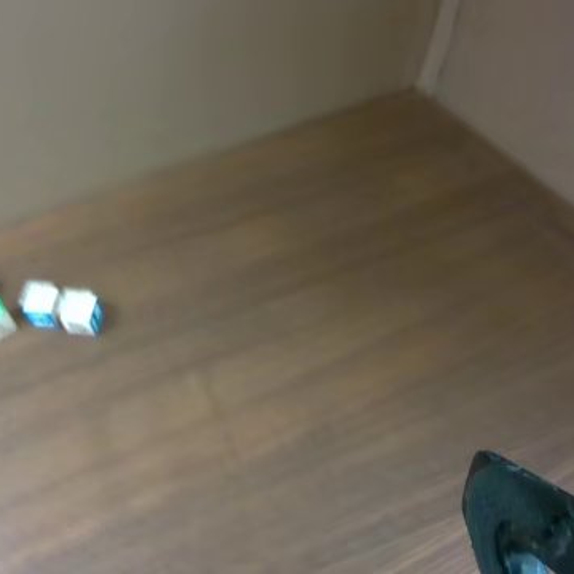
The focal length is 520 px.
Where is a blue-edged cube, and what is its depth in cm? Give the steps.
Location: (40, 294)
Opposite edges: (39, 281), (39, 327)
Apparent size = 327 - 281 = 46 px
Physical size ≈ 4.8 cm
Depth = focal length · physical size / apparent size = 520 · 4.8 / 46 = 54.3 cm
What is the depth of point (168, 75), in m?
0.58
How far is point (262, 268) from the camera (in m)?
0.57
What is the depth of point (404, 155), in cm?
67.7
